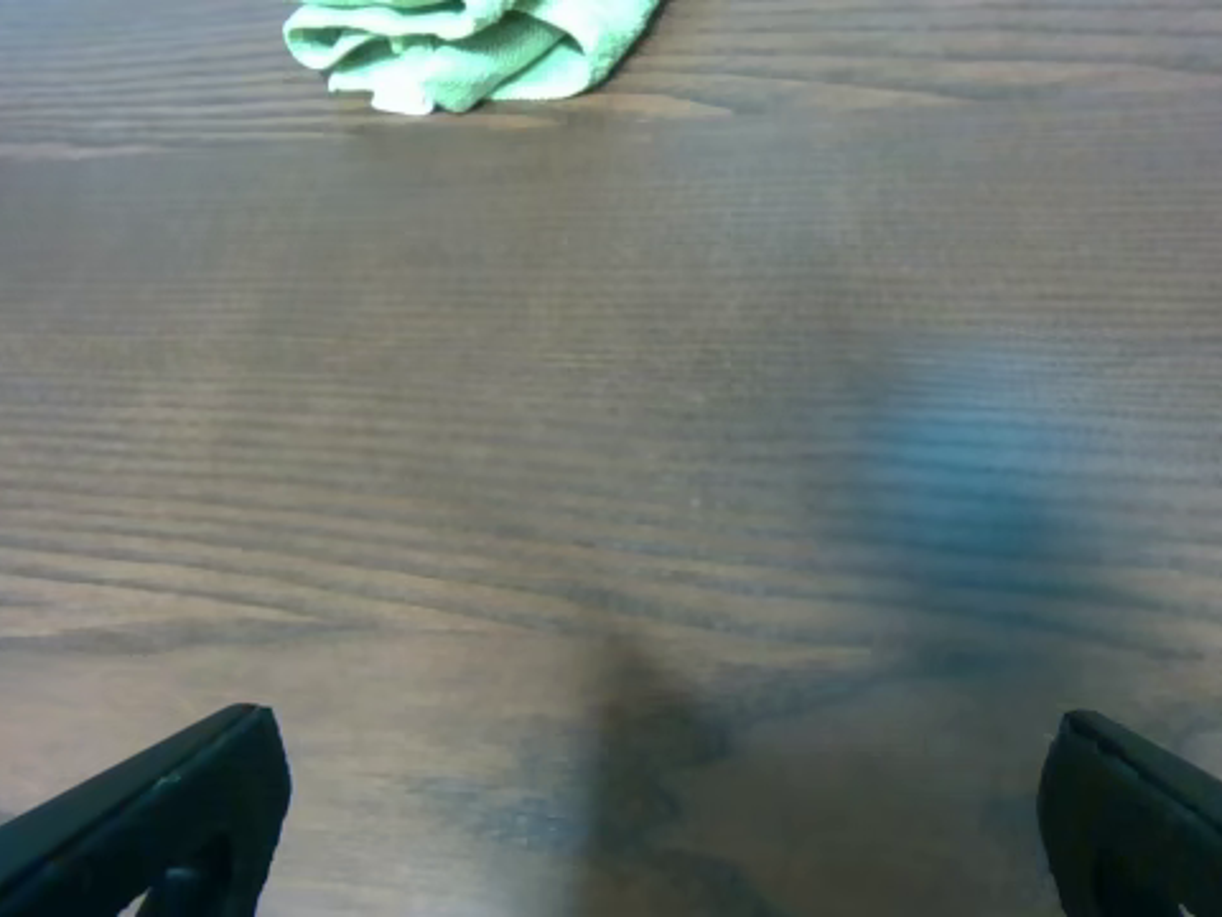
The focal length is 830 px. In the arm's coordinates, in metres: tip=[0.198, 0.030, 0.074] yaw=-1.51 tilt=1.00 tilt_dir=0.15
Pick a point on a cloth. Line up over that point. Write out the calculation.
Cloth: pixel (449, 54)
Where the gripper would land: (708, 841)
Offset right in the image ≈ -0.078 m
Offset up in the image ≈ 0.242 m
Image right, in the arm's axes = (cos(yaw), sin(yaw)) = (cos(-1.51), sin(-1.51)) = (0.061, -0.998)
Image up, in the arm's axes = (-sin(yaw), cos(yaw)) = (0.998, 0.061)
Move = offset right × image right + offset up × image up = -0.078 × (0.061, -0.998) + 0.242 × (0.998, 0.061) = (0.237, 0.093) m
Goal = tip + move = (0.198, 0.030) + (0.237, 0.093) = (0.435, 0.123) m
Length of the move = √(0.237² + 0.093²) = 0.255 m
Lined up already (within 0.02 m)? 0.255 ≥ 0.02, so no
